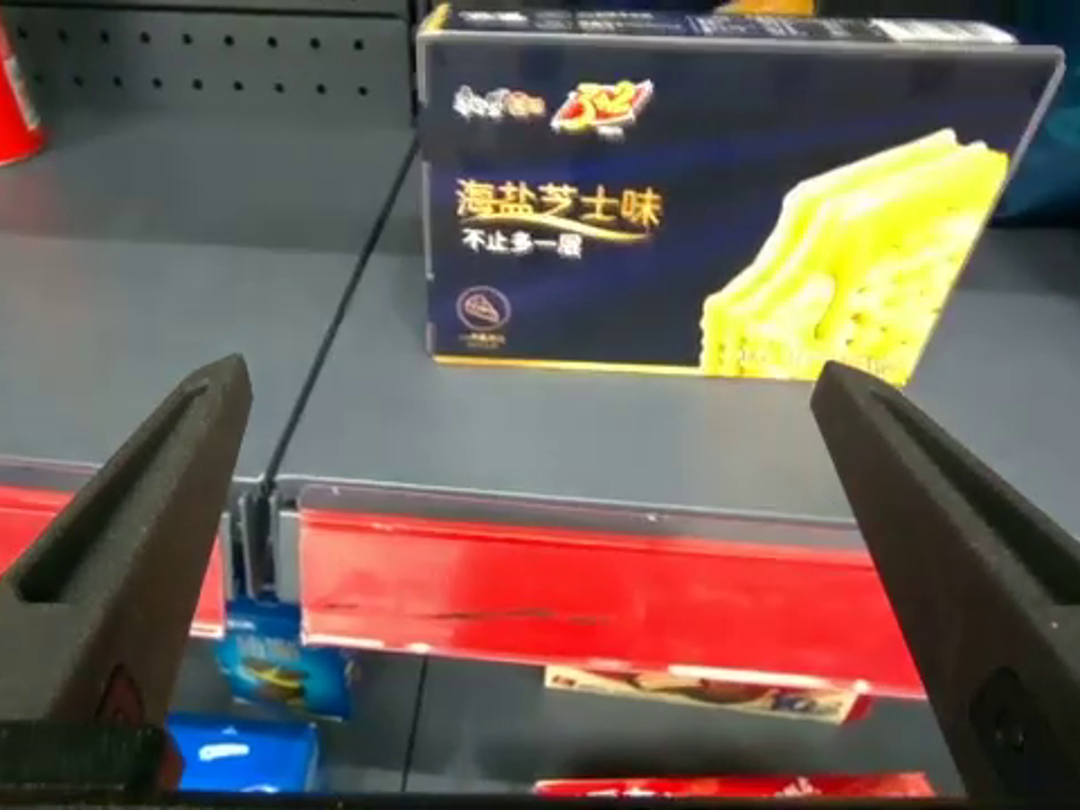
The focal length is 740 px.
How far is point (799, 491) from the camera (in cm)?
21.3
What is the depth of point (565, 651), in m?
0.21
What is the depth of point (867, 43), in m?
0.19
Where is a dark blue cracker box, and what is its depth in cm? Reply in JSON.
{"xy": [716, 178], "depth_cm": 21.0}
